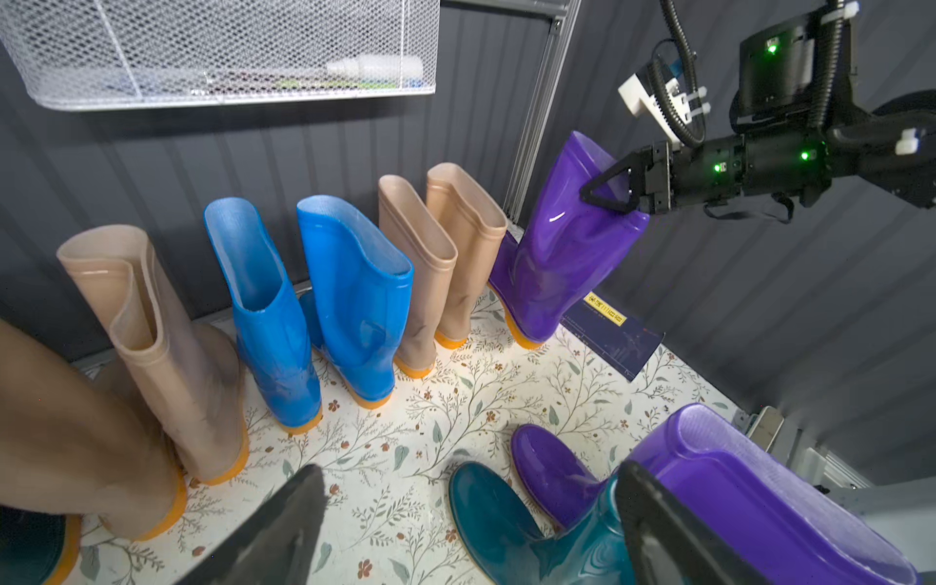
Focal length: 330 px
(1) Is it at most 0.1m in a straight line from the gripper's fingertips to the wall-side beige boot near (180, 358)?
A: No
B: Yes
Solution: A: No
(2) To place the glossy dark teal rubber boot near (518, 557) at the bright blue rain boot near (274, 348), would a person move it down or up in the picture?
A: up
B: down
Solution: A: up
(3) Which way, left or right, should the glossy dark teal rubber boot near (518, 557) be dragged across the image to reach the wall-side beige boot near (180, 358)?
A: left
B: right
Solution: A: left
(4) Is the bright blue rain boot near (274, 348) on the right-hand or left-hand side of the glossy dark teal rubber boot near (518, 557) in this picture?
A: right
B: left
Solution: B: left
